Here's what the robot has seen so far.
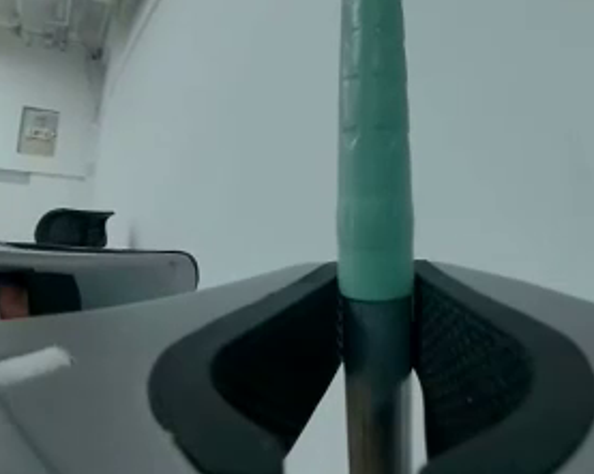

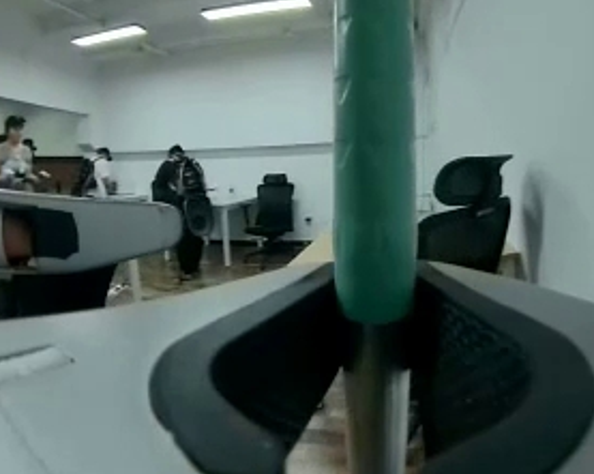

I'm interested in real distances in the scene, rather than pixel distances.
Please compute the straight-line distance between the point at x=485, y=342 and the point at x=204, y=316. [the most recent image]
Around 2.6 inches
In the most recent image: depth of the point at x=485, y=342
Around 2.8 inches
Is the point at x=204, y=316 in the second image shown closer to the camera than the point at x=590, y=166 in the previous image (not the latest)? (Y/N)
Y
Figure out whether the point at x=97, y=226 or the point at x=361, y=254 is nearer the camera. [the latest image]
The point at x=361, y=254
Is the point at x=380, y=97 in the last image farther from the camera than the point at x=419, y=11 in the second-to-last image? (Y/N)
N
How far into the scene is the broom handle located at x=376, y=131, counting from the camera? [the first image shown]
Around 3.3 inches
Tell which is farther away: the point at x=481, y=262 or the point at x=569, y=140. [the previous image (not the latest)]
The point at x=481, y=262
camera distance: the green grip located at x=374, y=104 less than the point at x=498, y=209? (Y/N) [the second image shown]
Y
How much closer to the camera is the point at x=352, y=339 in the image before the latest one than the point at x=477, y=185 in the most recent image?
32.6 inches
